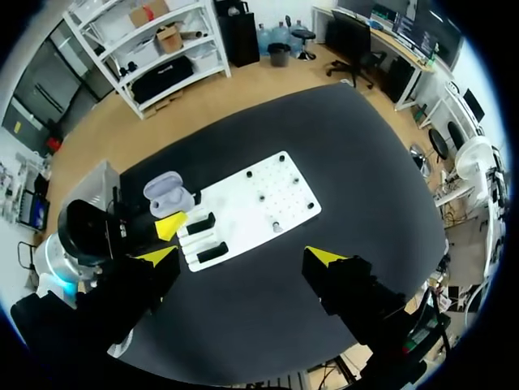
Operator: The white stand board width? Use a full sentence.
Robot: Edge to edge, the white stand board spans 159 mm.
Operator: Say the depth of the lavender earbud case. Use a full sentence.
Robot: The lavender earbud case appears at a camera distance of 178 mm.
